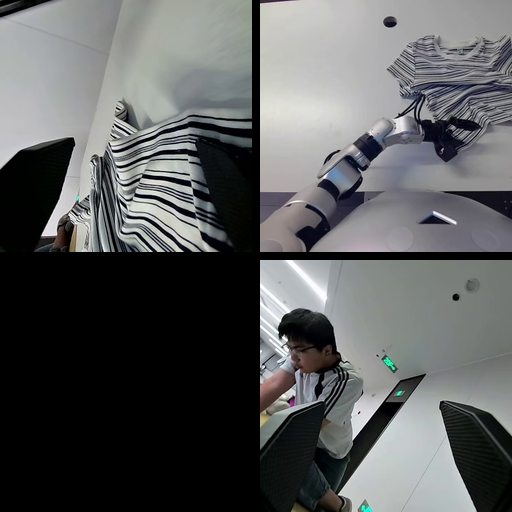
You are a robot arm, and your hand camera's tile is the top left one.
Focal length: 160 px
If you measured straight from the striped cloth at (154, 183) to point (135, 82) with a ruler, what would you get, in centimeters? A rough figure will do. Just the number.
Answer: 21
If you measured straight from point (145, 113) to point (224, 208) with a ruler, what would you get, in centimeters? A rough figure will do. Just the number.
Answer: 16
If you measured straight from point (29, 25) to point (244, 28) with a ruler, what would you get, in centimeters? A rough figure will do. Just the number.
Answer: 68
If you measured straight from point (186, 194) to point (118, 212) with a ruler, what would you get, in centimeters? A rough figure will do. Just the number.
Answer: 12
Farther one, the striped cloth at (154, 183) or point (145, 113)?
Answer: point (145, 113)
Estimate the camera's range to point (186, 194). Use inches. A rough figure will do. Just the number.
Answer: 4
